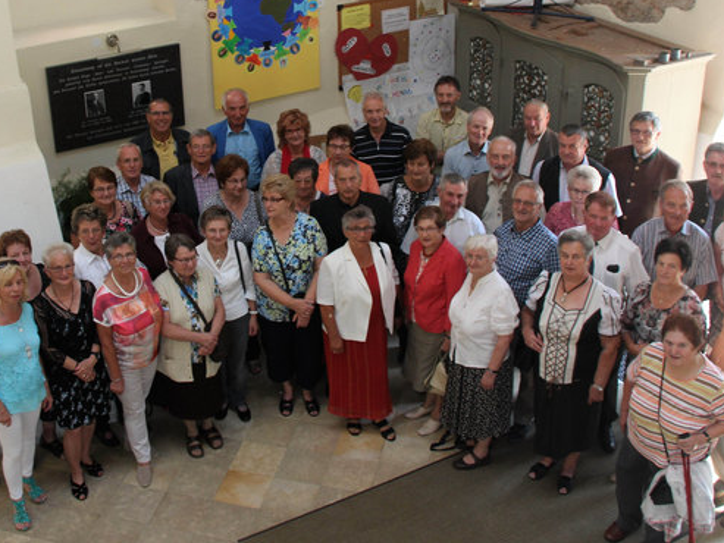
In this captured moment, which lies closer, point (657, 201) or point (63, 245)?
point (63, 245)

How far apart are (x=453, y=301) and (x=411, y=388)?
1308 millimetres

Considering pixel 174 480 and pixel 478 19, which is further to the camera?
pixel 478 19

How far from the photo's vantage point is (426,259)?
5.45 m

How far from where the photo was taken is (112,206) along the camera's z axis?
18.8 ft

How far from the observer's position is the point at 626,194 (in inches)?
242

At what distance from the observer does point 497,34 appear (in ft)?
27.4

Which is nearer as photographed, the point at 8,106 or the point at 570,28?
the point at 8,106

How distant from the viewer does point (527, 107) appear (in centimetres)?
641

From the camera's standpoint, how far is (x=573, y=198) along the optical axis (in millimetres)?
5569

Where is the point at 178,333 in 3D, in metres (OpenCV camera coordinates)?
(-1.04, 0.35, 5.31)

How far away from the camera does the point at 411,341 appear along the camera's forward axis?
5.90 metres

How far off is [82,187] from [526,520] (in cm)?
395

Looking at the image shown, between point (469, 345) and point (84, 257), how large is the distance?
224cm

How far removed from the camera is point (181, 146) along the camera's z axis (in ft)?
21.8

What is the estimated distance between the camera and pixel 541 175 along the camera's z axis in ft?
20.2

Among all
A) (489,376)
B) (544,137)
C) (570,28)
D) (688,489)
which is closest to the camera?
(688,489)

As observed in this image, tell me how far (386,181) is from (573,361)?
2.15 meters

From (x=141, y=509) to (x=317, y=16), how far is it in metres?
4.66

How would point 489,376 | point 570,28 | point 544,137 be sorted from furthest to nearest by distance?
point 570,28, point 544,137, point 489,376

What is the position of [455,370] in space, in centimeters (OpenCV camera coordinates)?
(54, 57, 548)

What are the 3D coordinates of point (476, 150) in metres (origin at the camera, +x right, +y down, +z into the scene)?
(0.78, -0.82, 6.41)

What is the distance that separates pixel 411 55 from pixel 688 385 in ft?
17.1
